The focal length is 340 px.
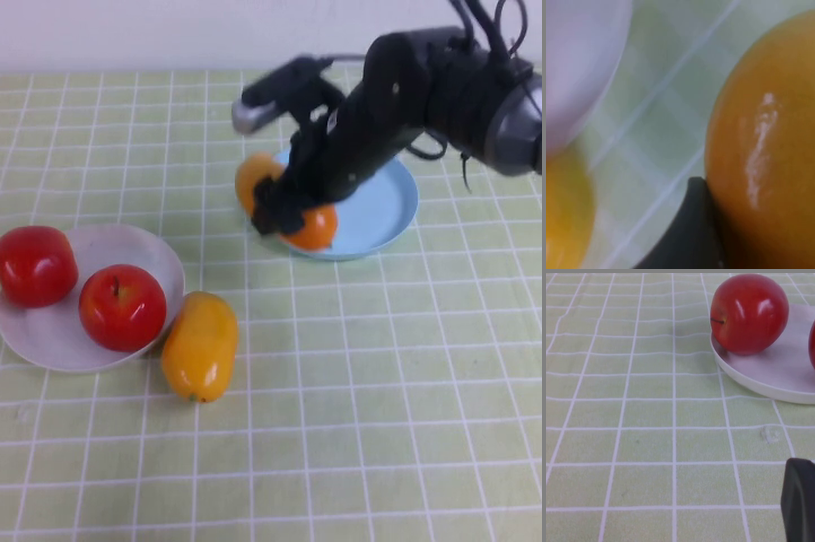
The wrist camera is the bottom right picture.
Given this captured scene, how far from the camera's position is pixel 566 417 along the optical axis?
305 millimetres

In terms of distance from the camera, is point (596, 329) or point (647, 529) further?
point (596, 329)

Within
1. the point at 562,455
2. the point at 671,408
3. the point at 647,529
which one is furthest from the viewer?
the point at 671,408

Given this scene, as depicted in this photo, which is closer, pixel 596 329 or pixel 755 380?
pixel 755 380

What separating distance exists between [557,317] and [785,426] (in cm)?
31.9

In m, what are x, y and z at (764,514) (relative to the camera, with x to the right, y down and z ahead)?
(0.058, 0.074, 0.233)

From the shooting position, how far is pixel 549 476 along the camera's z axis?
0.841 ft

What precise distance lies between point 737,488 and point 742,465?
0.023m

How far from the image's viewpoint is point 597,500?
0.789 feet

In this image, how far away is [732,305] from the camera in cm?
33.5

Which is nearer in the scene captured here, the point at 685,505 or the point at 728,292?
the point at 685,505

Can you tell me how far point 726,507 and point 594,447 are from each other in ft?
0.382

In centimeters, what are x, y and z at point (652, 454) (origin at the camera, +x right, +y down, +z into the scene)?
(-2.3, 3.8, 27.3)

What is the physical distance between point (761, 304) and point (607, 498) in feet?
0.737

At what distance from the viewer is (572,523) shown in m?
0.227

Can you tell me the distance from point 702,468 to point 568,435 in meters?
0.116

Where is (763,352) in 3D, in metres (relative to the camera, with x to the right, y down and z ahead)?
(0.093, -0.061, 0.384)

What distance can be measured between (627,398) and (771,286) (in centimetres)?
17.7

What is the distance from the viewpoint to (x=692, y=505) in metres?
0.238

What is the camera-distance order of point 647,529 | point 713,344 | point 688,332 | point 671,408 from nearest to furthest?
point 647,529 → point 671,408 → point 713,344 → point 688,332

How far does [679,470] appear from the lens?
26.1cm

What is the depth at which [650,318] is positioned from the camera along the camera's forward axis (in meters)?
0.448

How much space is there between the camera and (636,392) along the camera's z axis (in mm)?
332
